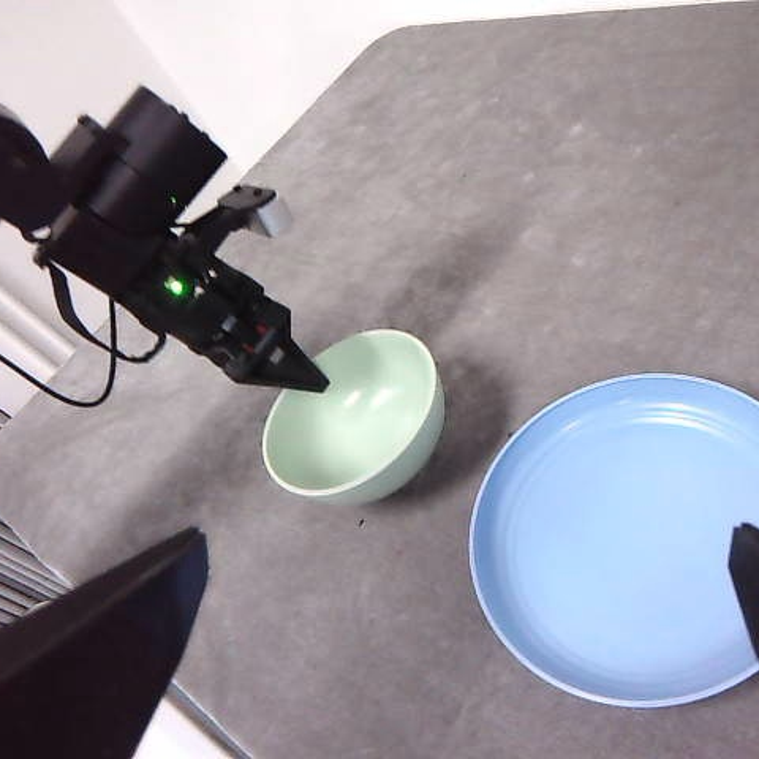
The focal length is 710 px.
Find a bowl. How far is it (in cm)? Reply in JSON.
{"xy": [354, 415], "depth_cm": 53.4}
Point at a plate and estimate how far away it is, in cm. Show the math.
Pixel: (653, 538)
Opposite edges: (547, 681), (742, 393)
Size in the image = √((742 - 547)² + (681 - 393)²) = 348 px
Real size ≈ 19.7 cm
Distance from the camera = focal length × real size / size in the image = 710 × 19.7 / 348 = 40.2 cm
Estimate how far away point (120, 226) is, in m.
0.400
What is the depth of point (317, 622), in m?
0.465
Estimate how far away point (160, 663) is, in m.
0.108
